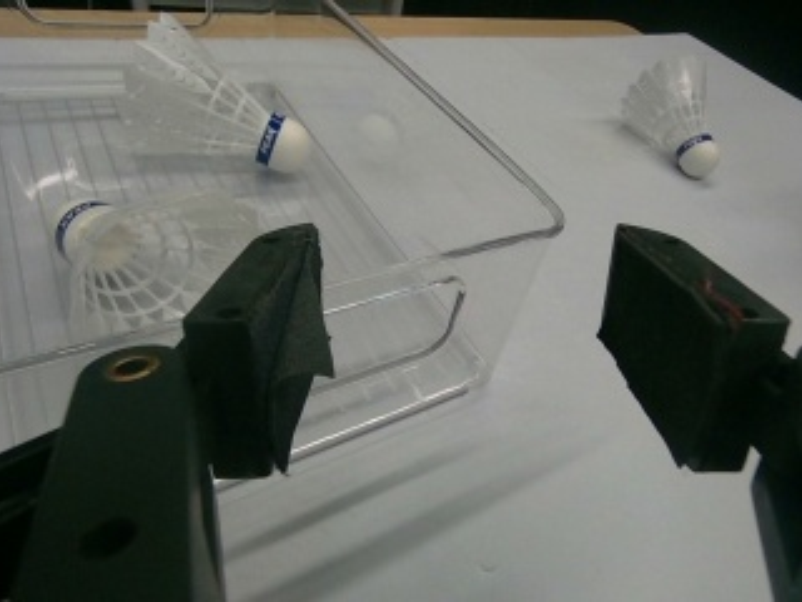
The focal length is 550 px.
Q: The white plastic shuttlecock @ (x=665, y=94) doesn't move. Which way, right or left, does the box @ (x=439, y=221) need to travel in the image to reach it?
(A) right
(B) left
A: A
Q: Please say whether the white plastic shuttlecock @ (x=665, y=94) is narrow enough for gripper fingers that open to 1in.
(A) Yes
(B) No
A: B
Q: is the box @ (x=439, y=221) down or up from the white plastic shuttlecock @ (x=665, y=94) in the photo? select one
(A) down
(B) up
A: A
